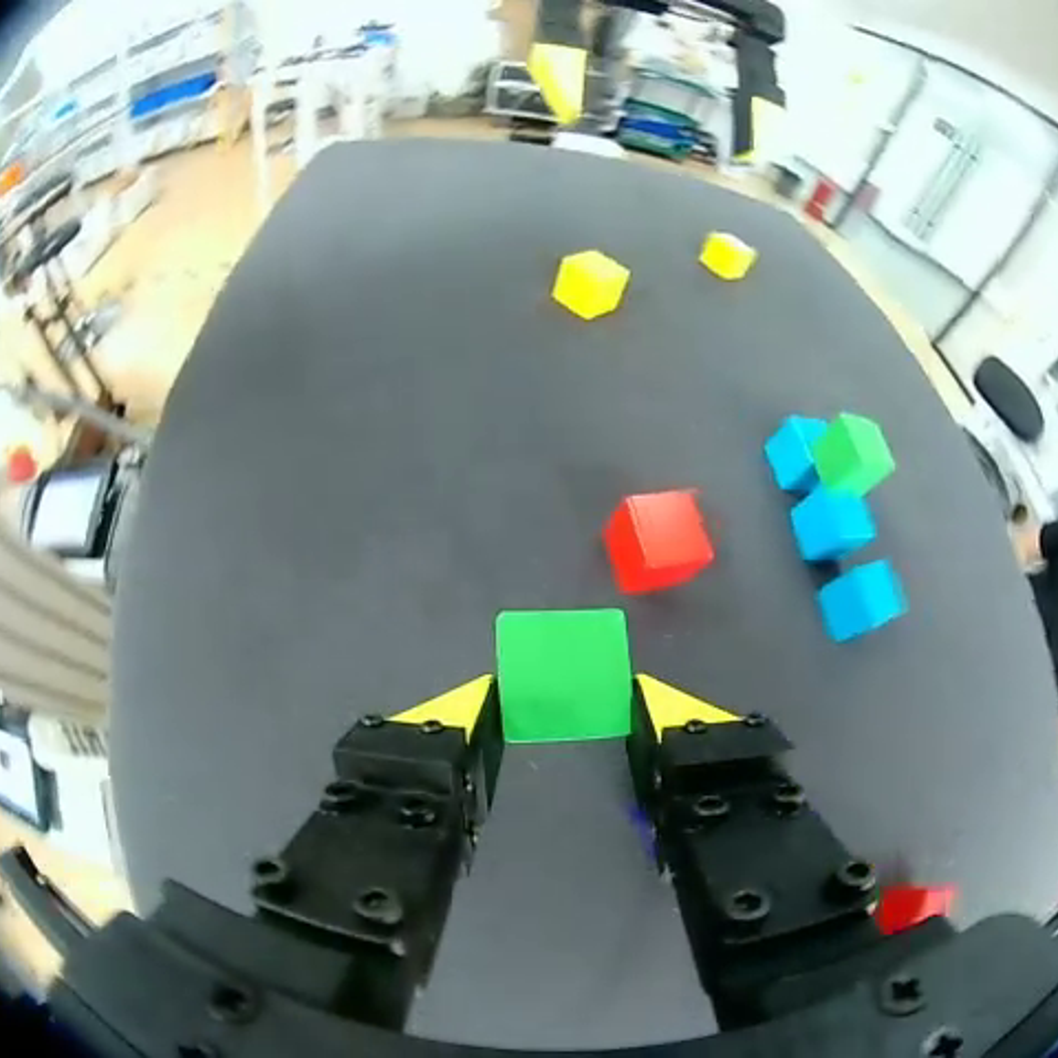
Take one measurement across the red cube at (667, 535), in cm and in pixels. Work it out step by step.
Real span ≈ 3.9 cm
Endpoints: (608, 555), (702, 524)
Span in pixels = sqrt((702 - 608)^2 + (555 - 524)^2) = 99 px
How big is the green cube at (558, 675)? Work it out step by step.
Real span ≈ 2.8 cm
Endpoints: (497, 677), (631, 674)
Span in pixels = sqrt((631 - 497)^2 + (677 - 674)^2) = 134 px
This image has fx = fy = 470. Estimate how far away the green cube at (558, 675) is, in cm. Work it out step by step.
Distance = focal length * real span / span in pixels = 470 * 2.8 / 134 = 9.8 cm
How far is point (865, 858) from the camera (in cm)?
14.7
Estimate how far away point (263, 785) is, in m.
0.112
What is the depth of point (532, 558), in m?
0.183
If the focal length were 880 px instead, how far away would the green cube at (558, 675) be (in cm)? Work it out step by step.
Distance = focal length * real span / span in pixels = 880 * 2.8 / 134 = 18.4 cm
